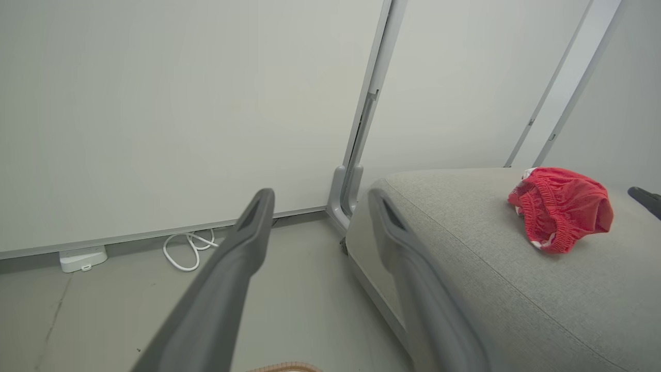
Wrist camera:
So how far away from us is pixel (141,220) in this picture? Tell me briefly.
The z-distance from the camera to pixel (141,220) is 0.617 m.

How far back from the lens is pixel (292,97)? Use a full sentence.
In this image, the depth of pixel (292,97) is roughly 0.656 m.

Which is closer: pixel (525,120), pixel (285,210)? Use a full sentence.
In the comparison between pixel (525,120) and pixel (285,210), the closer to the camera is pixel (285,210).

Pixel (592,76) is how far from the camera? Tell me briefly.
Judging by eye, pixel (592,76) is 1.118 m from the camera.

Is pixel (316,130) at a shallower depth than pixel (178,102)?
No.

How far from pixel (525,120) is pixel (292,97)? Tell me briefly.
The estimated distance from pixel (525,120) to pixel (292,97) is 1.329 m.

For the log: distance between pixel (316,130) and pixel (285,210)? Tell me briefly.
Going straight from pixel (316,130) to pixel (285,210) covers 0.283 m.

For the log: distance between pixel (178,102) and pixel (141,220)? Use a full sentence.
The direct distance between pixel (178,102) and pixel (141,220) works out to 0.319 m.

